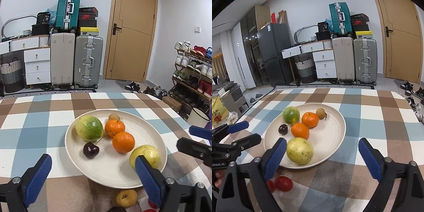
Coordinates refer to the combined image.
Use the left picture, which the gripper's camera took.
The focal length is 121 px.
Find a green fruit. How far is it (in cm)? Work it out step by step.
Location: (89, 128)
Edges: (83, 115), (95, 141)
Span in the image = sqrt((95 - 83)**2 + (141 - 115)**2) = 29 px
Real span ~ 5.3 cm
Depth = focal length * real span / span in the image = 121 * 5.3 / 29 = 22.1 cm
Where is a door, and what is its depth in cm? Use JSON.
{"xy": [130, 39], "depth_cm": 177.1}
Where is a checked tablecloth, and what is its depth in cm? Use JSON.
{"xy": [18, 137], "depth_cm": 22.2}
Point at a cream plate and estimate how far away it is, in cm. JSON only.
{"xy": [145, 125], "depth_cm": 27.1}
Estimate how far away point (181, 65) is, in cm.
112.4
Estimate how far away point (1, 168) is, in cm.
15.5
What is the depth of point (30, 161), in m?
0.184
